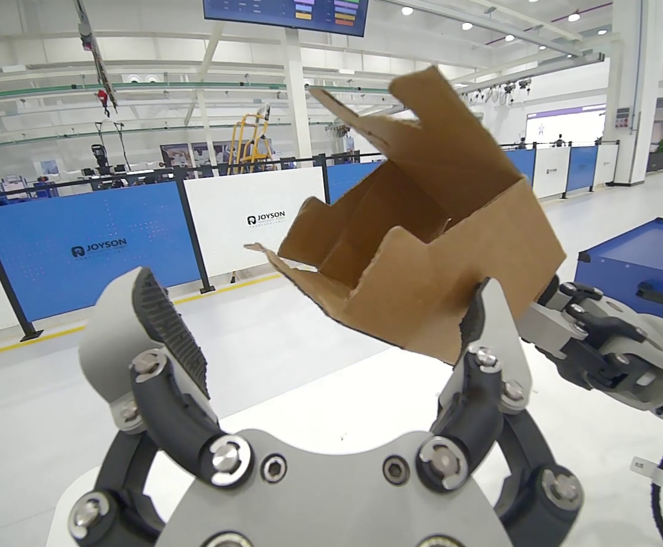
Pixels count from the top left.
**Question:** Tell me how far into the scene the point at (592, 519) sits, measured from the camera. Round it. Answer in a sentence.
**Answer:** The z-distance from the camera to the point at (592, 519) is 28 centimeters.

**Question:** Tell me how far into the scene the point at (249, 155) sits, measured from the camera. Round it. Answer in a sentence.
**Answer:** The z-distance from the camera to the point at (249, 155) is 295 centimeters.

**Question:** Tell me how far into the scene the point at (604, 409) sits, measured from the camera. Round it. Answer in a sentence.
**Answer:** The z-distance from the camera to the point at (604, 409) is 41 centimeters.

